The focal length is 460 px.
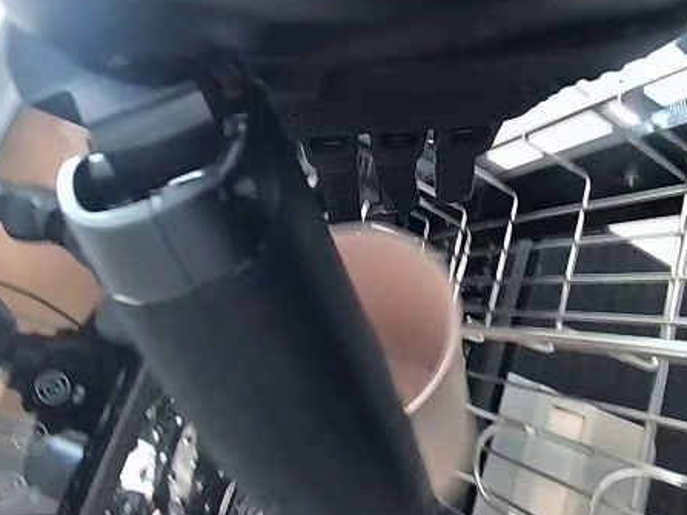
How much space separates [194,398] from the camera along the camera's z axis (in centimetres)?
6.6

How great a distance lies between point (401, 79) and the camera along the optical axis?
62 millimetres

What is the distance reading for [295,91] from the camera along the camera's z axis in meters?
0.063

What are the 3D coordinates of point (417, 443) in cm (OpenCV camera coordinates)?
(1.4, 3.4, 8.6)

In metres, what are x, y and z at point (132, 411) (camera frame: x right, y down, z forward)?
(-0.114, 0.084, 0.252)

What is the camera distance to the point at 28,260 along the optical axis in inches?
9.17

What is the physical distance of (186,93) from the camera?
0.053m

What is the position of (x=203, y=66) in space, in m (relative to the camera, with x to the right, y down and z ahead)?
(-0.016, -0.022, 0.054)

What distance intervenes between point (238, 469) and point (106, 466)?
220mm

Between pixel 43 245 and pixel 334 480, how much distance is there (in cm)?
22.6

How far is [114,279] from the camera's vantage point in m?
0.057

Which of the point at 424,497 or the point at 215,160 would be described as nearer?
the point at 215,160

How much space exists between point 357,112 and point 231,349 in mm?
41

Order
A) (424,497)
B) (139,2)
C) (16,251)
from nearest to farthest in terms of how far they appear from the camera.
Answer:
1. (139,2)
2. (424,497)
3. (16,251)

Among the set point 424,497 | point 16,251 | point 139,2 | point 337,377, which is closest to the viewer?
point 139,2

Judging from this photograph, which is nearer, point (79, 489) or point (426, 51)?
point (426, 51)

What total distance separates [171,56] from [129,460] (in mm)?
258

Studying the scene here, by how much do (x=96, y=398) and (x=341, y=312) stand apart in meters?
0.233

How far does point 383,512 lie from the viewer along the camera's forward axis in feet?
0.266

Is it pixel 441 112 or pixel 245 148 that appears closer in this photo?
pixel 245 148

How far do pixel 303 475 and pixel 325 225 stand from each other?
0.039 metres

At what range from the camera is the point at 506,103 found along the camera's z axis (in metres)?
0.071

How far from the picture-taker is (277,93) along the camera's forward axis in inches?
2.50
